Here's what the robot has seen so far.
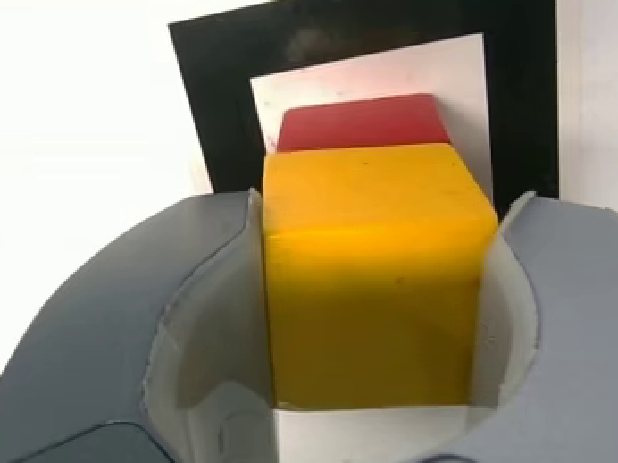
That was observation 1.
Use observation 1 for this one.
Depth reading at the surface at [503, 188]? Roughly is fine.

Around 0.20 m.

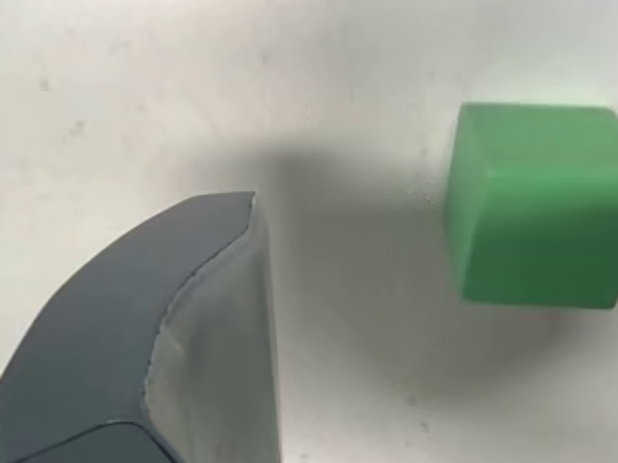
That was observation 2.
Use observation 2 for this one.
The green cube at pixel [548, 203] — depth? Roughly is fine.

That's 0.17 m.

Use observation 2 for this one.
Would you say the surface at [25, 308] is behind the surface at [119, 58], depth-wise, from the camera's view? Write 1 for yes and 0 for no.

1

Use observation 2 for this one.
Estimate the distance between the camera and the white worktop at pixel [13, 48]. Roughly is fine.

Roughly 0.19 m from the viewpoint.

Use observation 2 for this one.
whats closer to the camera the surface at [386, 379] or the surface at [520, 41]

The surface at [520, 41] sits closer.

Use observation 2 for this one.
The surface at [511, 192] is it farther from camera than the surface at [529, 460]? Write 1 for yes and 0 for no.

0

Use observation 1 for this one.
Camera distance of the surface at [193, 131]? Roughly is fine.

I'd say 0.20 m.

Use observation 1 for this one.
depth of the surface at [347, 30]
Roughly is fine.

That's 0.18 m.

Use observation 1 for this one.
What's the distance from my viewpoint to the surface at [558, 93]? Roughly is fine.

Maybe 0.19 m.

